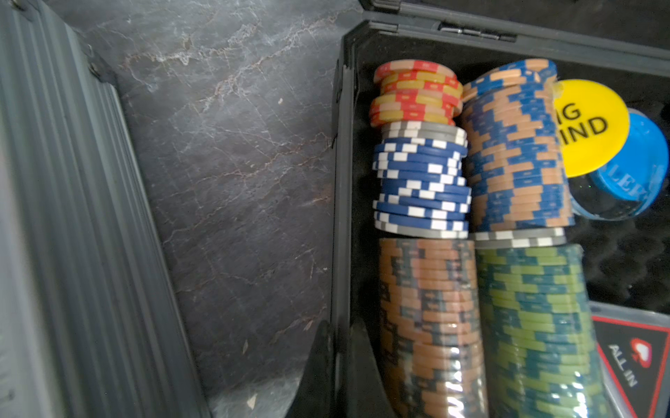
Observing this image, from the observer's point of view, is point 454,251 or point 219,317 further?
point 219,317

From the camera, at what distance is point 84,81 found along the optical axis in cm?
11.2

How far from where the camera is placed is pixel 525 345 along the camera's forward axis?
0.086 metres

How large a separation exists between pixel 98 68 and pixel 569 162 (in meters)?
0.256

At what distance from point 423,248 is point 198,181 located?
0.122 m

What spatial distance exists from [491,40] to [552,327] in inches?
4.85

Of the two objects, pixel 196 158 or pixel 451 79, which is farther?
pixel 196 158

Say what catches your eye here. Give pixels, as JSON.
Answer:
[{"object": "small silver ribbed case", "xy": [72, 235]}]

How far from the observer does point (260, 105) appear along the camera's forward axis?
14.6 cm

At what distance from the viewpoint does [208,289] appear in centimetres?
12.2

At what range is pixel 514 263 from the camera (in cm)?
9.2

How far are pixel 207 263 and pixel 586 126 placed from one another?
21.1cm

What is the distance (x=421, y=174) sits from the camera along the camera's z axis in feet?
0.300

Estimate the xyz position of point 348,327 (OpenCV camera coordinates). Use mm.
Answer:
(4, 42, 84)

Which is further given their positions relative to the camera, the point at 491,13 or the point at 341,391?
the point at 491,13

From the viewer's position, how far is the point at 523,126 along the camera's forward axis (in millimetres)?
99

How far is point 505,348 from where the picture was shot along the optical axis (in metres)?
0.090

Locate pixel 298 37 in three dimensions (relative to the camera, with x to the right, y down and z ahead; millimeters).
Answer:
(-27, -105, 159)
